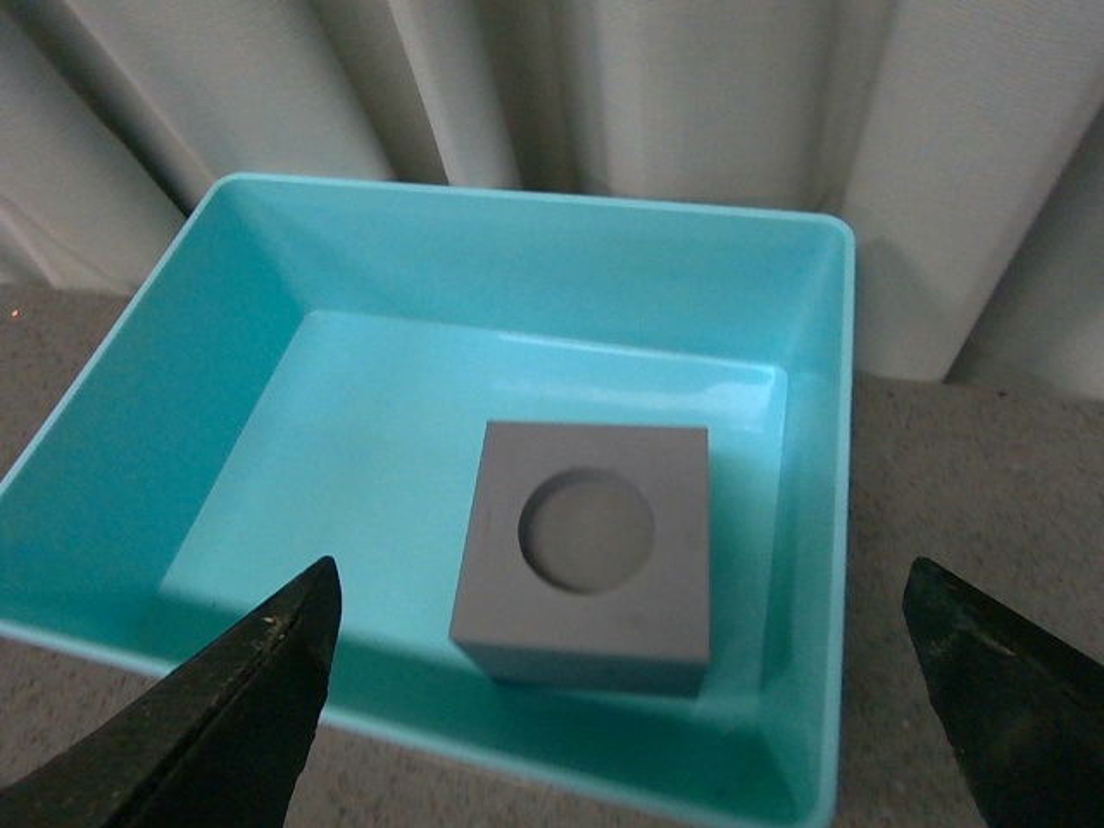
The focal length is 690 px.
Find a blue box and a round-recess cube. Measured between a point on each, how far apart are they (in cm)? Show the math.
Blue box: at (520, 259), depth ≈ 35.8 cm
Round-recess cube: at (673, 485), depth ≈ 26.1 cm
Difference in the image plane ≈ 12.6 cm
Depth difference = 35.8 - 26.1 = 9.7 cm
Total distance = √(difference in the image plane² + depth difference²) = √(12.6² + 9.7²) = 15.9 cm
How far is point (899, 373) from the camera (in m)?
0.364
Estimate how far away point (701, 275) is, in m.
0.334
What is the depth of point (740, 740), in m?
0.279
